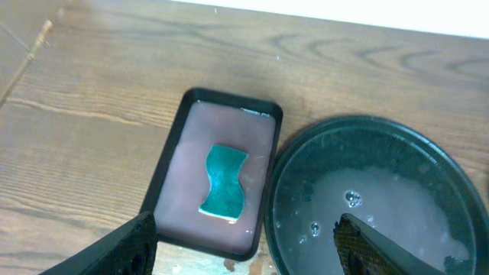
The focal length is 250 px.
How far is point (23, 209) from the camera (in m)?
0.417
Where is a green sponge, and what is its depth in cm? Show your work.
Position in the image: (223, 203)
Endpoints: (219, 217), (230, 147)
Apparent size = √((230 − 219)² + (217 − 147)²) = 71 px
Real size ≈ 11.5 cm
Distance = focal length × real size / apparent size = 250 × 11.5 / 71 = 40.5 cm
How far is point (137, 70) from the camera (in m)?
0.530
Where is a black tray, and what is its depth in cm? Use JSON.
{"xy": [197, 94], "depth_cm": 48.5}
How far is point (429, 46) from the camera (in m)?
0.561
